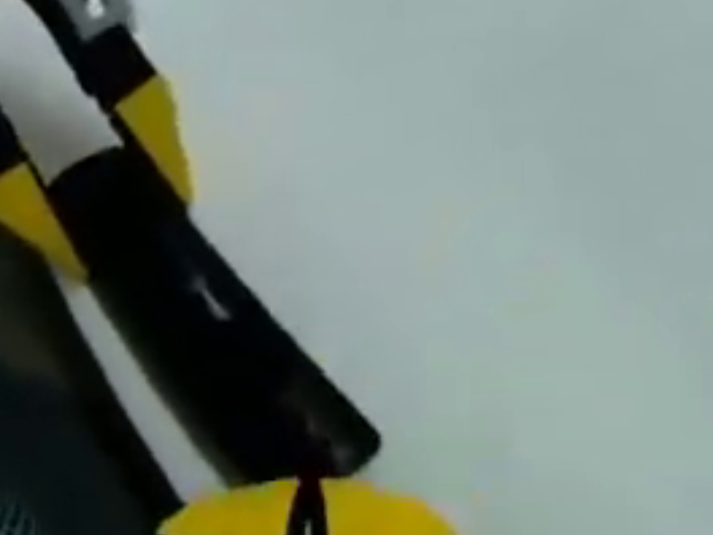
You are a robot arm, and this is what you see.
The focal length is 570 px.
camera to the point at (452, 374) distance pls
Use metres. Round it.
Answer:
0.18 m
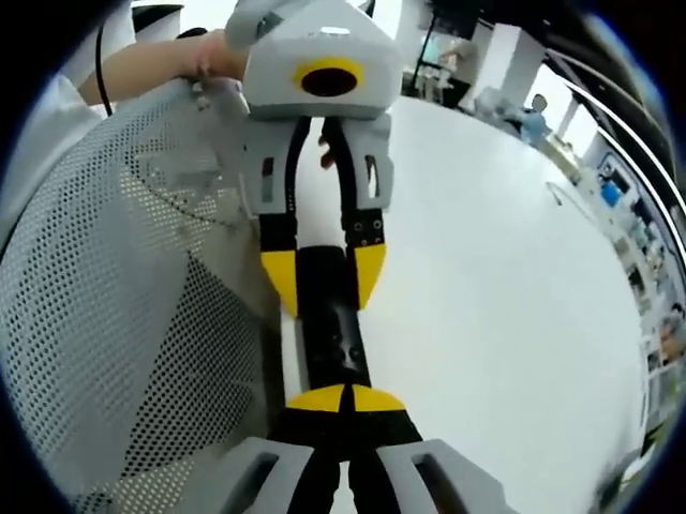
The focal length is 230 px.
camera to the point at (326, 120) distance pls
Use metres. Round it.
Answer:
0.12 m
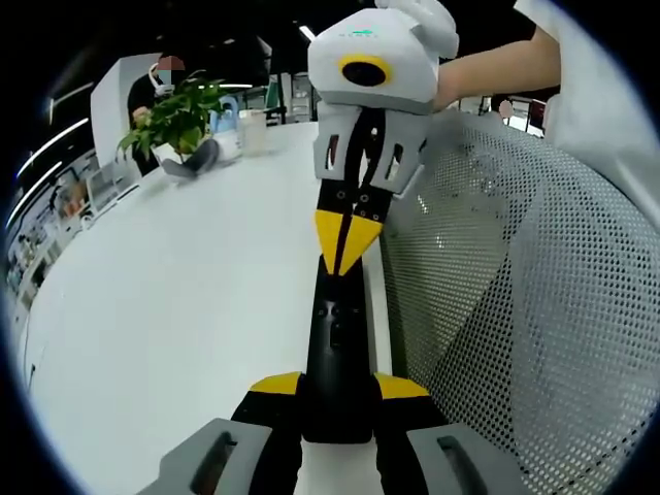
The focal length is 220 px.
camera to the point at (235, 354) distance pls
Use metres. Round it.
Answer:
0.13 m
